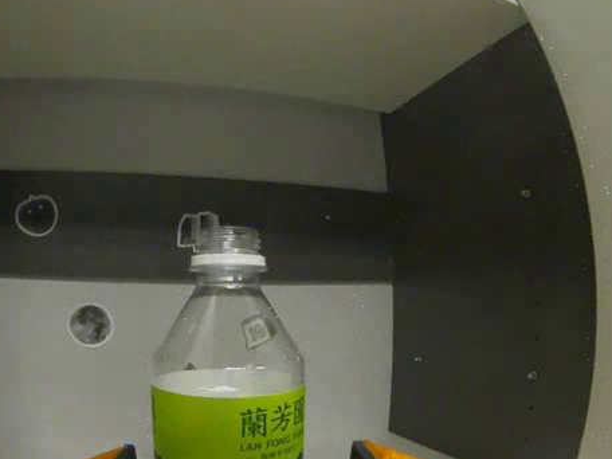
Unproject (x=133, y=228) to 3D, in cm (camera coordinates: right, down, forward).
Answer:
(-15.3, -0.2, 36.0)

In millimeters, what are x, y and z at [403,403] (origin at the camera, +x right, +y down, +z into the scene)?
(110, 208, 419)

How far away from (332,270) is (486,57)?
28.0cm

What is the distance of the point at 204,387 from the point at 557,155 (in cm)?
28.4

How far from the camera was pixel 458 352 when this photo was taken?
0.35m

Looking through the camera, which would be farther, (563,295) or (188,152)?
(188,152)

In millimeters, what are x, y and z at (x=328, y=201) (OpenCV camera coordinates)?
(23, -32, 437)

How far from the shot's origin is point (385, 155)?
480mm

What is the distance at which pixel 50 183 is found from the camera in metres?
0.34

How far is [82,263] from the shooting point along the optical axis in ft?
1.11

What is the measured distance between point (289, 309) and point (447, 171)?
21.4 centimetres

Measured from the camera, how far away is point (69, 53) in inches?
12.41

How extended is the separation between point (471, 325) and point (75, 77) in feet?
1.49

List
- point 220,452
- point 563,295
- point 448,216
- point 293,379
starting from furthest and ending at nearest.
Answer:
1. point 448,216
2. point 563,295
3. point 293,379
4. point 220,452

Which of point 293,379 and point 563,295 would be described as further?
point 563,295

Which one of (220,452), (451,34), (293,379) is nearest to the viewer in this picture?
(220,452)

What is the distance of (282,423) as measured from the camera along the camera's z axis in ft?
0.43

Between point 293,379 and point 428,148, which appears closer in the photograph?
point 293,379

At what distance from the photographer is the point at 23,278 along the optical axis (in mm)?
316

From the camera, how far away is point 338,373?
0.42 m

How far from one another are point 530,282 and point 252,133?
0.30 metres

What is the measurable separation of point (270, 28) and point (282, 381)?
1.015ft

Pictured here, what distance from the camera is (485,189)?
0.34 m
